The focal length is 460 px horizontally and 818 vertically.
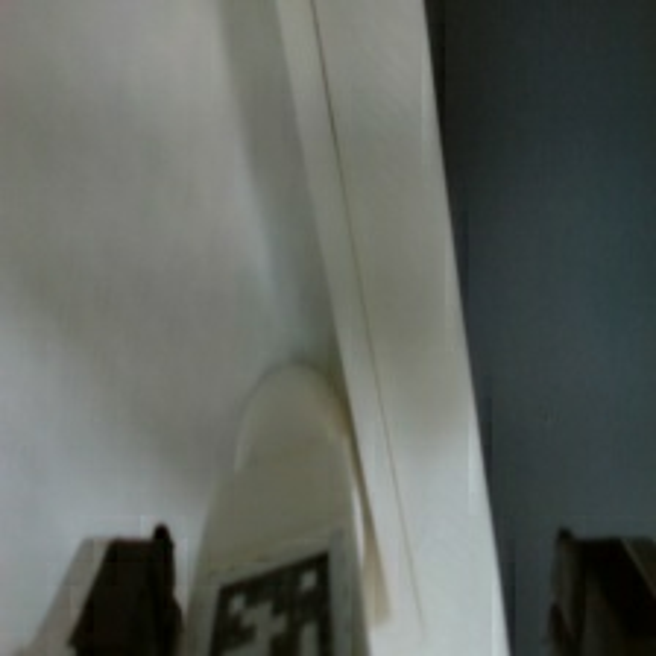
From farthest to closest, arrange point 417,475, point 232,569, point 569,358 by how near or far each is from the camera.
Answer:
point 569,358 → point 417,475 → point 232,569

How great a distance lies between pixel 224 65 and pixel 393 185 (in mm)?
47

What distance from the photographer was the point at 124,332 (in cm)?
12.5

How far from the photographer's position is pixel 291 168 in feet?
0.392

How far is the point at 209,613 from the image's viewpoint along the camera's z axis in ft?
0.276

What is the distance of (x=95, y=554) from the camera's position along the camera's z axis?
3.04 inches

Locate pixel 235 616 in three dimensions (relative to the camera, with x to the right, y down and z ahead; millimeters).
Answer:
(-17, 29, 82)

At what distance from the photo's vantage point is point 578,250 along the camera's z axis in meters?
0.131

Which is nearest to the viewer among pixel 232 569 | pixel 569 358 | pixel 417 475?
pixel 232 569

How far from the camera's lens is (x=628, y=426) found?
0.142 m

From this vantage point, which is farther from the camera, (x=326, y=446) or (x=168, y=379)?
(x=168, y=379)

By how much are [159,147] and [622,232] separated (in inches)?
4.98

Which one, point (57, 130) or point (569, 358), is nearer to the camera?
point (57, 130)

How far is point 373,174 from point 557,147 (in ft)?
0.200

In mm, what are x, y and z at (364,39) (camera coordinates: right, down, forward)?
(6, -31, 91)

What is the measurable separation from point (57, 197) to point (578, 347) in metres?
0.145

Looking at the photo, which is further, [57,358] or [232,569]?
[57,358]

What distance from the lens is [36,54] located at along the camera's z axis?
11.1 cm

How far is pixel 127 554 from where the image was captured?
0.252 feet

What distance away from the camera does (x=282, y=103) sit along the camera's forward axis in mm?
116

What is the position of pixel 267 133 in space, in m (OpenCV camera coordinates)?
(-0.016, -0.027, 0.118)

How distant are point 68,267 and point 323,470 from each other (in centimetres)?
7.5

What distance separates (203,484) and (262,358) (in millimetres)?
28
